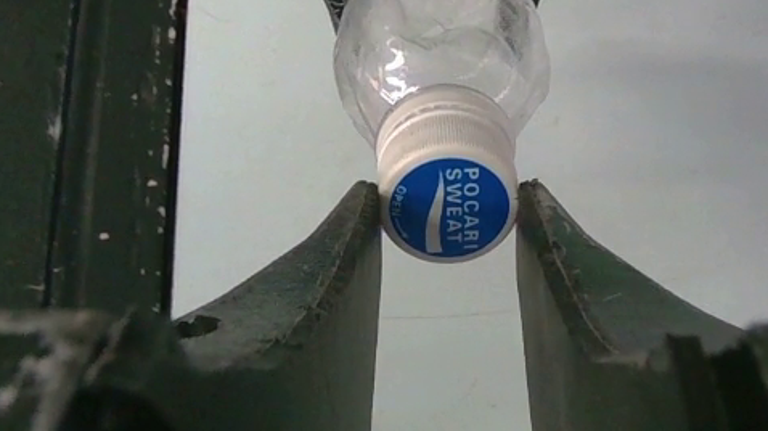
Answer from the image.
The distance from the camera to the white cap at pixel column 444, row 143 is 136 mm.
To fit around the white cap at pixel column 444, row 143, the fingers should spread 27 mm.
